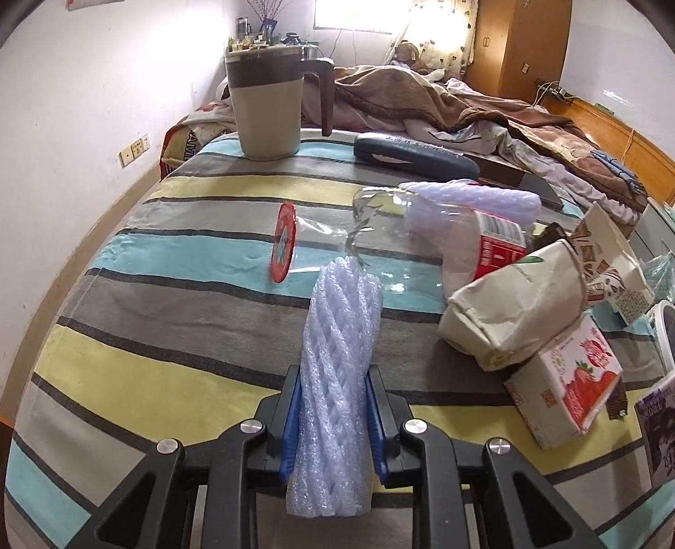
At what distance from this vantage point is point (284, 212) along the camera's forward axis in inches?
6.11

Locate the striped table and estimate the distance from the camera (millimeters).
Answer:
(156, 346), 131 millimeters

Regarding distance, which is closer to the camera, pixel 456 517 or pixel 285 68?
pixel 456 517

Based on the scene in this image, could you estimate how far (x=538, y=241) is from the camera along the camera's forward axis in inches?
5.82

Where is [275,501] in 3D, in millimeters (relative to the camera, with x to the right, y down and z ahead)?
(-26, 94, 86)

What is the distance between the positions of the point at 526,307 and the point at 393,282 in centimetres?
8.7

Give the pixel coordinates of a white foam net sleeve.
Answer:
(338, 369)

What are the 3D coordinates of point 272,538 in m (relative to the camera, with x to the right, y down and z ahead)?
(-0.027, 0.107, 0.074)

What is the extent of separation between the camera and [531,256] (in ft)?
0.40

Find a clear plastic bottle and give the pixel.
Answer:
(384, 236)

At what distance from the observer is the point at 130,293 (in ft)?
0.51

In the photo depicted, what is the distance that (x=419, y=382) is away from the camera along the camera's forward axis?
131 mm

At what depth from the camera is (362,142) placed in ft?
0.96

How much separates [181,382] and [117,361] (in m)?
0.05

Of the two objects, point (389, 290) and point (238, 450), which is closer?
point (238, 450)

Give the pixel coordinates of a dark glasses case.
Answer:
(416,157)

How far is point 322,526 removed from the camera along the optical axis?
0.262 ft

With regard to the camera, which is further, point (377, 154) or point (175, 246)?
point (377, 154)

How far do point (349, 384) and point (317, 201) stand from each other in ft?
0.58

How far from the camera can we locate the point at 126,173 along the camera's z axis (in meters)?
1.07

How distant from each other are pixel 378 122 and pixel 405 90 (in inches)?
6.94
